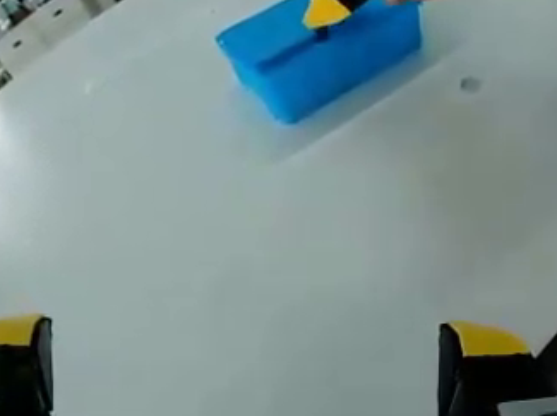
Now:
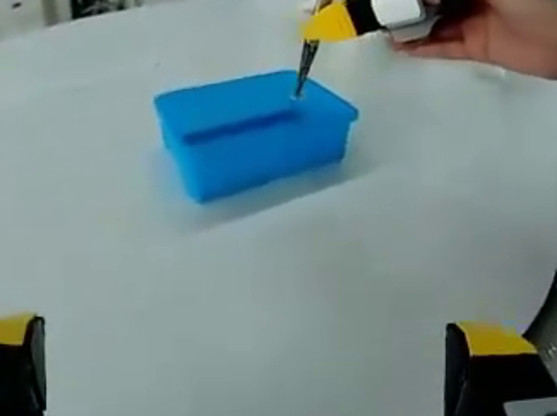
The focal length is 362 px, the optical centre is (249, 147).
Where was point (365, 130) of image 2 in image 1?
[436, 14]
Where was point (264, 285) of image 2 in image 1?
[376, 189]
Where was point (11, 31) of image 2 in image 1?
[60, 36]
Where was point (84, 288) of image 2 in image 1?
[195, 241]
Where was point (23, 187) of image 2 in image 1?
[113, 165]
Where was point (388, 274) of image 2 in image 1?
[498, 152]
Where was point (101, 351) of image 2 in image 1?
[224, 300]
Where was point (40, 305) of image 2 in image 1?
[154, 271]
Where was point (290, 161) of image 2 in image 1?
[370, 60]
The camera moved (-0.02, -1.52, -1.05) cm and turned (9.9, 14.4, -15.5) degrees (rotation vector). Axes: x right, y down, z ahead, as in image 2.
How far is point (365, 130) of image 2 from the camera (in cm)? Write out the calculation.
Same point in image 1: (436, 14)
Lens distortion: too large to triangulate
Depth by eye ≈ 40.1 cm
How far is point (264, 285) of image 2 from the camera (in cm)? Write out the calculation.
Same point in image 1: (376, 189)
Lens distortion: too large to triangulate
Depth by eye ≈ 23.5 cm
